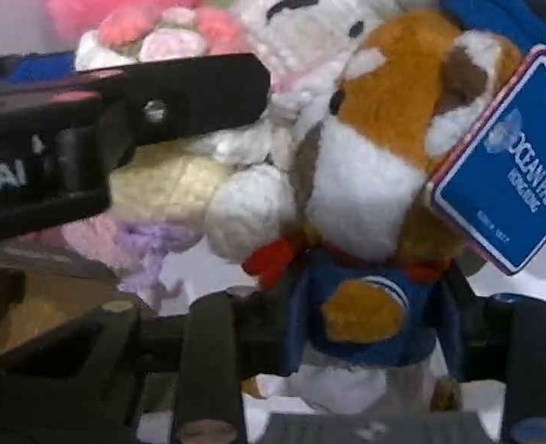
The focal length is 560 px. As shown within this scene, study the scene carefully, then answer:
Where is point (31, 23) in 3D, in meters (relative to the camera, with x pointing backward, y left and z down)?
(-0.219, 0.107, -0.080)

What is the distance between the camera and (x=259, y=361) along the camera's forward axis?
0.10m

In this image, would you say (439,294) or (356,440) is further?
(439,294)

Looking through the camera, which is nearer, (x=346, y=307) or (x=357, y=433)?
(x=357, y=433)

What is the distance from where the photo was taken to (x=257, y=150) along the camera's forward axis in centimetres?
15.9

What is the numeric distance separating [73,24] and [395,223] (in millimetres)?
145

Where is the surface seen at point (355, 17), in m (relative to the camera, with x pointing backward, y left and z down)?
(-0.160, -0.024, -0.061)

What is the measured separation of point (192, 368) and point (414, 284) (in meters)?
0.06

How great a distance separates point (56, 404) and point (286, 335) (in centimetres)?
4.2

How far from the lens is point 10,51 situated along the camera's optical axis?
222mm

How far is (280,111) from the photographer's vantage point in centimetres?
15.5

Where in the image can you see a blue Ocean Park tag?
(519,167)

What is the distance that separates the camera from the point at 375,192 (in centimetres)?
11.6

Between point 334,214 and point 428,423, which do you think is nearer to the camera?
point 428,423

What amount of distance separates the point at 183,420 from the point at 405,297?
64 millimetres

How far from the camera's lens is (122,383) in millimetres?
77

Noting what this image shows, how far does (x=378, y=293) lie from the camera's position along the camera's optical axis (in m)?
0.11

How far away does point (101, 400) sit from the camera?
2.73 inches
